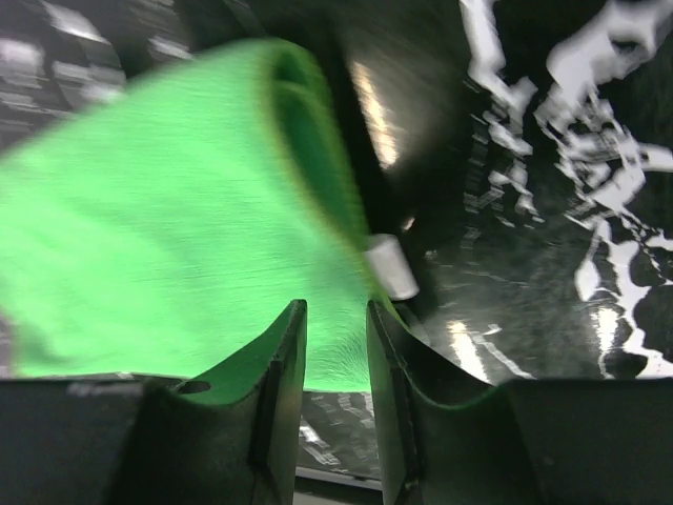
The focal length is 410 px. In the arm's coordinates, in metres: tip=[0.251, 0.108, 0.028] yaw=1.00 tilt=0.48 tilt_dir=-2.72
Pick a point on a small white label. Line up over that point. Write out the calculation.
Small white label: pixel (386, 258)
Spot straight below the gripper: (345, 295)
Offset right in the picture ≈ 0.010 m
Offset up in the picture ≈ 0.010 m
Picture right, in the arm's axes = (cos(yaw), sin(yaw)) = (cos(1.00), sin(1.00)) = (0.540, 0.841)
Picture up, in the arm's axes = (-sin(yaw), cos(yaw)) = (-0.841, 0.540)
Move = offset right · picture right + offset up · picture up = 0.010 · (0.540, 0.841) + 0.010 · (-0.841, 0.540) = (-0.003, 0.014) m
Goal = tip + move = (0.251, 0.108) + (-0.003, 0.014) = (0.248, 0.122) m
Length of the move = √((-0.003)² + 0.014²) = 0.014 m
Lined up before moving (within 0.02 m)? 0.014 < 0.02, so yes
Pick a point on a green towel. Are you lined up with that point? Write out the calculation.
Green towel: pixel (174, 213)
Spot straight below the gripper: (345, 295)
Offset right in the picture ≈ -0.076 m
Offset up in the picture ≈ 0.019 m
Picture right, in the arm's axes = (cos(yaw), sin(yaw)) = (cos(1.00), sin(1.00)) = (0.540, 0.841)
Picture up, in the arm's axes = (-sin(yaw), cos(yaw)) = (-0.841, 0.540)
Move = offset right · picture right + offset up · picture up = -0.076 · (0.540, 0.841) + 0.019 · (-0.841, 0.540) = (-0.057, -0.054) m
Goal = tip + move = (0.251, 0.108) + (-0.057, -0.054) = (0.194, 0.054) m
Length of the move = √((-0.057)² + (-0.054)²) = 0.079 m
Lined up (within 0.02 m)? 0.079 ≥ 0.02, so no
